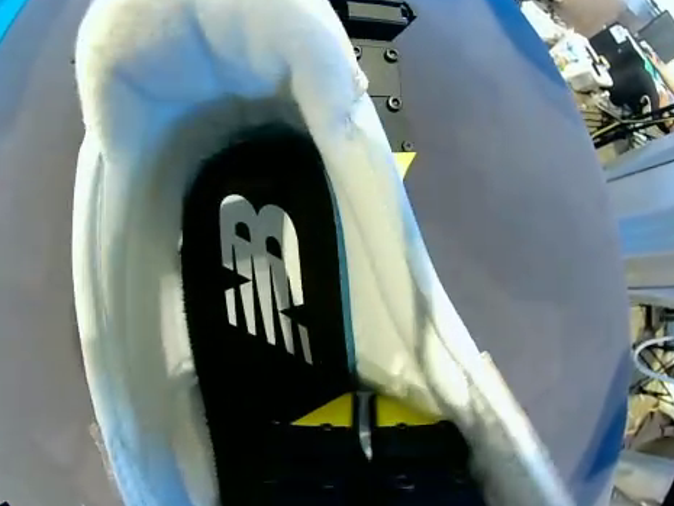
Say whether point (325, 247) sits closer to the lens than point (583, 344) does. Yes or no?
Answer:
Yes.
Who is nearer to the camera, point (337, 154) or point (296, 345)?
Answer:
Point (337, 154) is closest.
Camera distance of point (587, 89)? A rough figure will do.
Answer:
Maybe 1302 millimetres.
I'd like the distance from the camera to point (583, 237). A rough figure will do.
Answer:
188 millimetres.
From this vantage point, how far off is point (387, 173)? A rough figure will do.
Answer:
77 millimetres, roughly.
